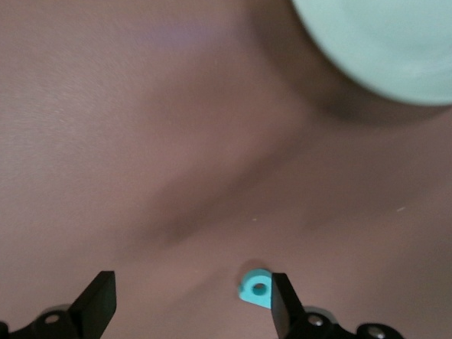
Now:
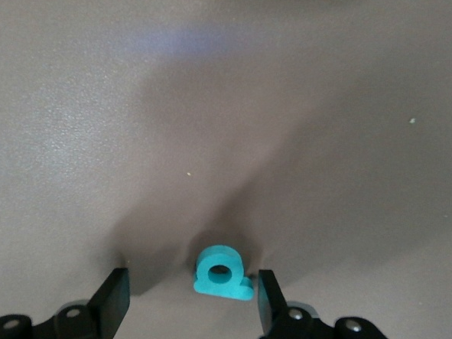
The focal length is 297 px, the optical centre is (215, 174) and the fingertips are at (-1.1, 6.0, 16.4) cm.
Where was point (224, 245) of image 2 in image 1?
[264, 269]
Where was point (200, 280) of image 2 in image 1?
[246, 292]
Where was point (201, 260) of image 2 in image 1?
[249, 278]
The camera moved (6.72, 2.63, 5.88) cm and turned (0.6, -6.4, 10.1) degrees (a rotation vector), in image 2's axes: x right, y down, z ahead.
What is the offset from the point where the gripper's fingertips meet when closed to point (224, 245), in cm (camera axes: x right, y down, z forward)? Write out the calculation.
In image 1: (264, 269)
Lens distortion: small
With the camera's turn undone = (264, 269) rotated by (-0.6, 6.4, -10.1) degrees = (316, 262)
Parallax in x = 316 - 224 = 92 px
Pixels from centre = 316 - 215 = 101 px
Depth = (focal length * move right - pixels from centre * move ahead) / parallax = (297 * 6.72 - 101 * 5.88) / 92 = (1995.84 - 593.88) / 92 = 1401.96 / 92 = 15.2 cm
Right of the camera = (x - centre x) * depth / focal length = (224 - 215) * 15.2 / 297 = 0.5 cm
Down from the camera = (y - centre y) * depth / focal length = (245 - 174) * 15.2 / 297 = 3.6 cm
From the fingertips = (right, down, depth) - fingertips = (0.5, 3.6, 15.2) - (-1.1, 6.0, 16.4) = (1.6, -2.4, -1.2) cm
Between the fingers? no
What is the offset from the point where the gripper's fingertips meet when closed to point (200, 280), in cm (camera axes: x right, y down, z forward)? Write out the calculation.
In image 1: (246, 292)
Lens distortion: small
With the camera's turn undone = (246, 292) rotated by (-0.6, 6.4, -10.1) degrees = (301, 288)
Parallax in x = 301 - 200 = 101 px
Pixels from centre = 301 - 215 = 86 px
Depth = (focal length * move right - pixels from centre * move ahead) / parallax = (297 * 6.72 - 86 * 5.88) / 101 = (1995.84 - 505.68) / 101 = 1490.16 / 101 = 14.8 cm
Right of the camera = (x - centre x) * depth / focal length = (200 - 215) * 14.8 / 297 = -0.7 cm
Down from the camera = (y - centre y) * depth / focal length = (280 - 174) * 14.8 / 297 = 5.3 cm
From the fingertips = (right, down, depth) - fingertips = (-0.7, 5.3, 14.8) - (-1.1, 6.0, 16.4) = (0.4, -0.7, -1.6) cm
Between the fingers? yes
